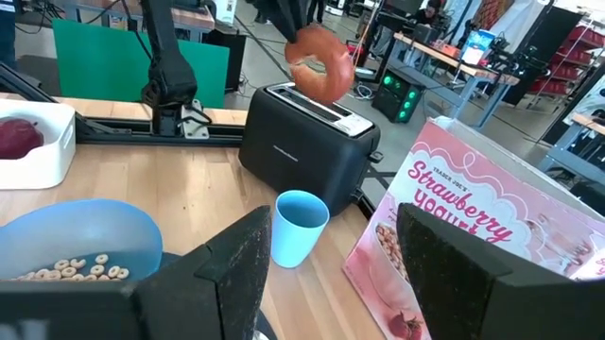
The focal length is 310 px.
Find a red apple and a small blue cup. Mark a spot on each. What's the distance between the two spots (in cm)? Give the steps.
Red apple: at (22, 138), depth ≈ 47.3 cm
Small blue cup: at (301, 217), depth ≈ 47.6 cm
Gap across the image ≈ 45.2 cm
Depth gap = 47.6 − 47.3 = 0.3 cm
Straight-line distance = √(gap across the image² + depth gap²) = √(45.2² + 0.3²) = 45.2 cm
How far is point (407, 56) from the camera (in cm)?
377.5
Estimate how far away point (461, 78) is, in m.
3.255
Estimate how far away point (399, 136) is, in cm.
314.2
